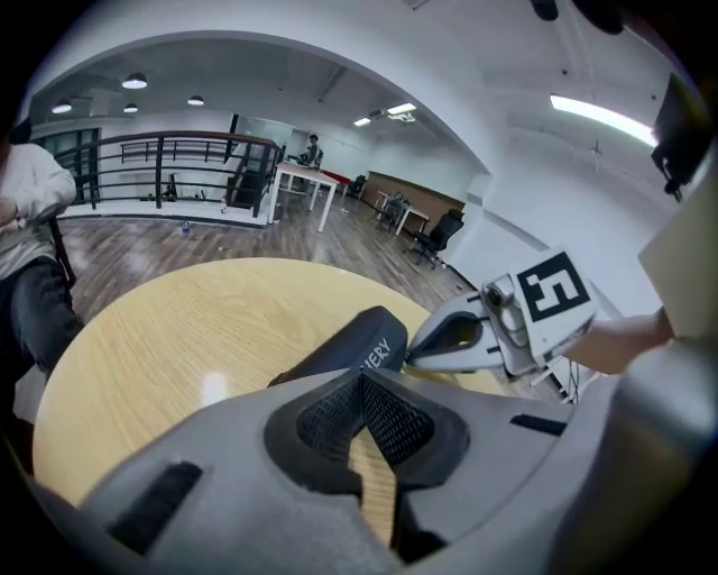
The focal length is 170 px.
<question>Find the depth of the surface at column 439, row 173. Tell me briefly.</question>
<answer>The camera sees the surface at column 439, row 173 at a depth of 353.6cm.</answer>
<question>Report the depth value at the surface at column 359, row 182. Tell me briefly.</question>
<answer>Measured from the camera, the surface at column 359, row 182 is 563.7cm away.</answer>
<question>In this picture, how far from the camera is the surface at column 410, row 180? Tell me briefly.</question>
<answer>The surface at column 410, row 180 sits 427.8cm from the camera.</answer>
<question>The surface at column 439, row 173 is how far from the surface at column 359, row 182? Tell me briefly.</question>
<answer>Straight-line distance, the surface at column 359, row 182 to the surface at column 439, row 173: 305.6cm.</answer>
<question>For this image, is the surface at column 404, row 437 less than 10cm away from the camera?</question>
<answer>yes</answer>
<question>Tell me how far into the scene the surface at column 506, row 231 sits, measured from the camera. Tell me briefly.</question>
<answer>The z-distance from the camera to the surface at column 506, row 231 is 251.5cm.</answer>
